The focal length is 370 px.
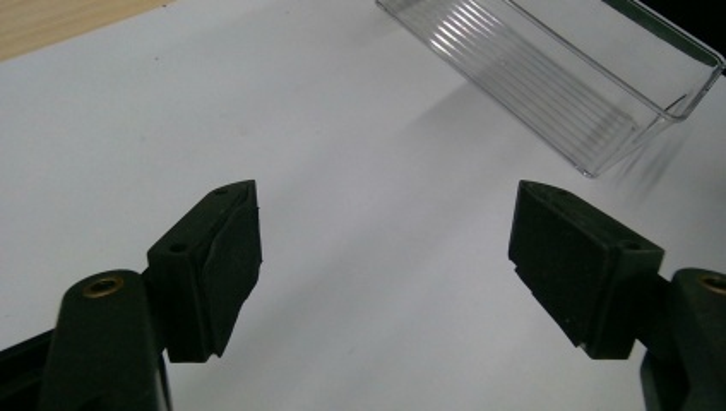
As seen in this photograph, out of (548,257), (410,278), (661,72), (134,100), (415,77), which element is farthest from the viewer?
(661,72)

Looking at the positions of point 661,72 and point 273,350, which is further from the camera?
point 661,72

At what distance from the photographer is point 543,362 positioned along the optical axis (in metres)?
0.219

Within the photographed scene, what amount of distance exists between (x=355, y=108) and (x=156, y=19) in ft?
0.578

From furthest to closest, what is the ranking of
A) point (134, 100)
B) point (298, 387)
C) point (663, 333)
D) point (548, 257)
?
point (134, 100) > point (298, 387) > point (548, 257) > point (663, 333)

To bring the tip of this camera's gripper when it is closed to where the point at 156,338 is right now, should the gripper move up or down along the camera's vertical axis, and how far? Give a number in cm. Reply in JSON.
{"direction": "down", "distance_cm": 2.0}

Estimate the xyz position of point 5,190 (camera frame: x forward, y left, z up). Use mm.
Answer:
(214, 207, 9)

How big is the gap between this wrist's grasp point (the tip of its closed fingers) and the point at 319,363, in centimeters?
12.5

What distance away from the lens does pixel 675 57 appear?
0.342 m

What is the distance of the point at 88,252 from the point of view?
20.6 cm

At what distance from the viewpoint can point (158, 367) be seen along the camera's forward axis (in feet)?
0.175

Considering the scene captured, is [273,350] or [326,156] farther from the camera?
[326,156]

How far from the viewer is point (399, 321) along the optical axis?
217 millimetres

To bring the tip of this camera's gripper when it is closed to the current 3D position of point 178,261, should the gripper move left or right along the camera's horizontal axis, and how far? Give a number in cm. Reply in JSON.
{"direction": "left", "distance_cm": 4.3}

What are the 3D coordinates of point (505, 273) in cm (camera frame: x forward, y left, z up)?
(24.2, -9.3, -4.4)

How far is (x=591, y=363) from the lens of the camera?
0.223m

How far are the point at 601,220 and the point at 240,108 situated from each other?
0.245 metres

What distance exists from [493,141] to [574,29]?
0.636ft

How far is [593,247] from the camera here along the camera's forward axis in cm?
7.5

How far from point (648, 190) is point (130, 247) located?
372 mm

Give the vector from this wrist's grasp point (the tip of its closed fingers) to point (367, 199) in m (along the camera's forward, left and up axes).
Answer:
(0.139, 0.007, 0.006)

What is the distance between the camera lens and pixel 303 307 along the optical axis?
212 millimetres

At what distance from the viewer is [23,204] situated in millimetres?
212

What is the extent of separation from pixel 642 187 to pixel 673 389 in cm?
29.4

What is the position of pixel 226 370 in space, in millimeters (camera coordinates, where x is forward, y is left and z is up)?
(190, 70, -85)

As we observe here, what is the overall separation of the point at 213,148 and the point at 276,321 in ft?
0.405
